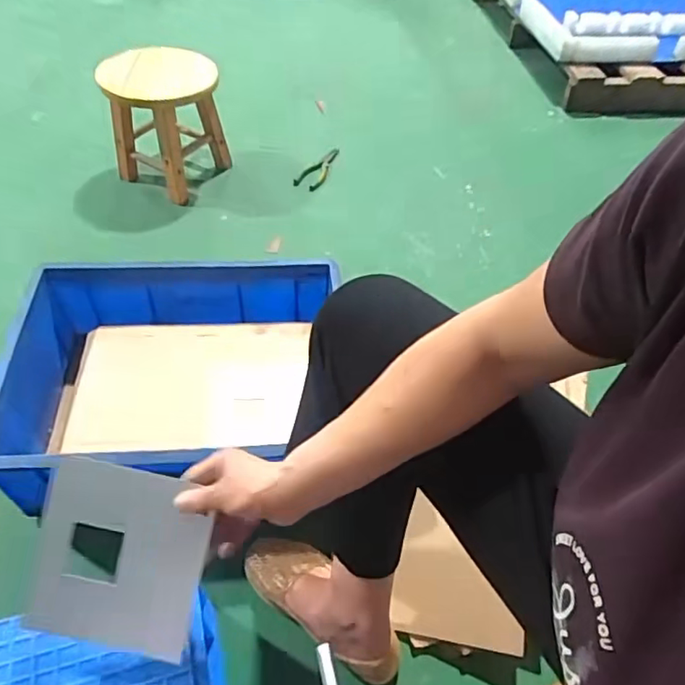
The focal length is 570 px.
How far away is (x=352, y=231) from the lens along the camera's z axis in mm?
1436

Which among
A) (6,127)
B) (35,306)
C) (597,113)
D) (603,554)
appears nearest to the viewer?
(603,554)

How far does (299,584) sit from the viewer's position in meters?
0.753

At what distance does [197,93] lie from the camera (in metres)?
1.291

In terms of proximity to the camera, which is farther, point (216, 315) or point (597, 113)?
point (597, 113)

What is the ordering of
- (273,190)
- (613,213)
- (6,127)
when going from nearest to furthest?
(613,213), (273,190), (6,127)

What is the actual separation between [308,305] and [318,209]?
51.6 centimetres

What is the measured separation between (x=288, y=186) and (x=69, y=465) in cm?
99.0

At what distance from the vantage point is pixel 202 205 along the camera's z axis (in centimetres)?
146.0

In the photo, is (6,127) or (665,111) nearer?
(6,127)

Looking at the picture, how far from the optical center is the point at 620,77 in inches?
71.68

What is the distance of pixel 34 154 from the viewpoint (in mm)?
1791

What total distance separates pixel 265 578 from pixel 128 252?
915 mm

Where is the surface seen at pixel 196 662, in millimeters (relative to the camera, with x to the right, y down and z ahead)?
(-151, 331, 601)

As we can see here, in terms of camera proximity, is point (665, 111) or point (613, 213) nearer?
point (613, 213)

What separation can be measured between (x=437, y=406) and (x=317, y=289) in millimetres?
592

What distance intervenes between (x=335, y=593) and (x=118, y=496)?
0.292 m

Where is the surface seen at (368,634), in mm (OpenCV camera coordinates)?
(30, 337, 670)

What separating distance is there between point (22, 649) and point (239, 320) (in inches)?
22.31

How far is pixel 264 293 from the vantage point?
3.292 ft

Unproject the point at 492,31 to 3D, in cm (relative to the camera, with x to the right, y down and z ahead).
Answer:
(65.4, -136.1, 246.3)

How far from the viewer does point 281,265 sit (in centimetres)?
98.5

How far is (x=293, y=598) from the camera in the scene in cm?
74.9
